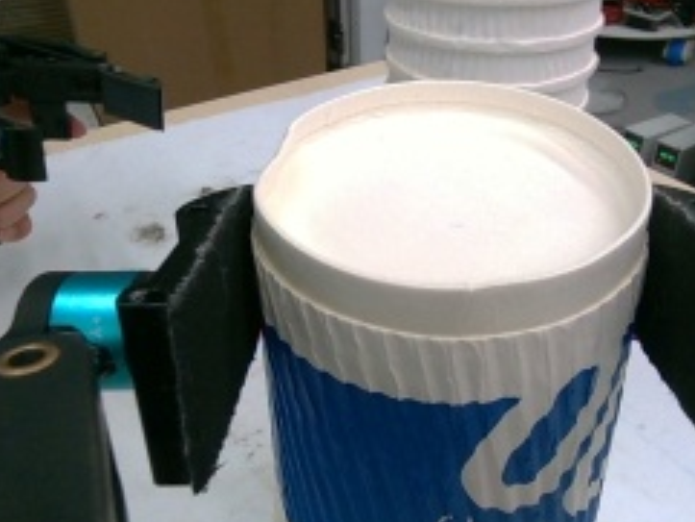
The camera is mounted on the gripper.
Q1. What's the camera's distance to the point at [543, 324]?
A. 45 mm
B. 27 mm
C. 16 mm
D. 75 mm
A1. D

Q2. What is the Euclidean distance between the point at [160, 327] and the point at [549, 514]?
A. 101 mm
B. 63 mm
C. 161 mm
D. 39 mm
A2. B

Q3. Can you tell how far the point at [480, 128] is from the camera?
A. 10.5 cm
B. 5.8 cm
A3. A

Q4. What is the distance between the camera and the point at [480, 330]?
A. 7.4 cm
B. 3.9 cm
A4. A

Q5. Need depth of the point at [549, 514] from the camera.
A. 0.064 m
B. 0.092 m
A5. B

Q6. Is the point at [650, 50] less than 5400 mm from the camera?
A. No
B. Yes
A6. B

